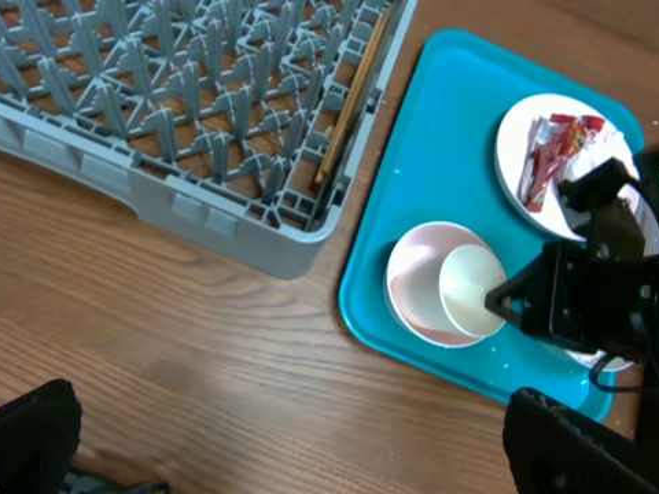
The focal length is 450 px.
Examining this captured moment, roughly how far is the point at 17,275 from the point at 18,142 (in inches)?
4.70

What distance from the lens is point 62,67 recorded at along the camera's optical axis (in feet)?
1.408

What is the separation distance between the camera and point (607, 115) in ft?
1.962

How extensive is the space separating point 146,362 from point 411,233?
27.1 centimetres

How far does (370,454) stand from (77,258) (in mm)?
326

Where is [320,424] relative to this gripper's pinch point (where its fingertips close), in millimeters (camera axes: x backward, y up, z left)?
(-316, -130, 0)

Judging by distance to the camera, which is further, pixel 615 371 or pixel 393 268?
pixel 615 371

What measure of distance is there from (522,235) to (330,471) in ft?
1.074

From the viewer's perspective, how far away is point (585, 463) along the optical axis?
0.074 metres

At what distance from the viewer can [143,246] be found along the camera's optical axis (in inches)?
16.30

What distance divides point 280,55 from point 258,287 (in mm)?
253

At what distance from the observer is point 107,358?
0.380 m

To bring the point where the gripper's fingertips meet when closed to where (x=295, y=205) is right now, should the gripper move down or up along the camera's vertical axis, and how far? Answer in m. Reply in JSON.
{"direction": "up", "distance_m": 0.076}

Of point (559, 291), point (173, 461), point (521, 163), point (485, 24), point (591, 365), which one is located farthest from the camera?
point (485, 24)

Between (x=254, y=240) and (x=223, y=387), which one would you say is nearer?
(x=254, y=240)

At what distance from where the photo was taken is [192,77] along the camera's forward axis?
1.348 ft

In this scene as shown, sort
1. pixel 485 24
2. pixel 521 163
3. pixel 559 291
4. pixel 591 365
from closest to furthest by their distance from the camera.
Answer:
1. pixel 559 291
2. pixel 591 365
3. pixel 521 163
4. pixel 485 24

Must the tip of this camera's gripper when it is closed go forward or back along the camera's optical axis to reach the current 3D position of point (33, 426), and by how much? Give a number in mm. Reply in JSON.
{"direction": "back", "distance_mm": 20}

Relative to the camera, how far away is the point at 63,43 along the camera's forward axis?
437 mm

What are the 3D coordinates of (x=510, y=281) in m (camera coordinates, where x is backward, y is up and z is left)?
(-0.382, -0.029, -0.149)

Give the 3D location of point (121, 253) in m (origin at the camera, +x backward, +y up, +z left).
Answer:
(-0.407, -0.006, 0.197)

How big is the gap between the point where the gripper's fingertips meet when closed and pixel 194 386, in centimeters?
33.1

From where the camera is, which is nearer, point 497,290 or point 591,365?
point 497,290

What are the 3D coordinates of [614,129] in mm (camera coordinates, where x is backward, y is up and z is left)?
(-573, 144, -349)

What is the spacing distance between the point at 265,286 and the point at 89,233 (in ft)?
0.571

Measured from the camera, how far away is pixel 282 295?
43.5cm

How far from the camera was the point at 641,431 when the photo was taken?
0.483 m
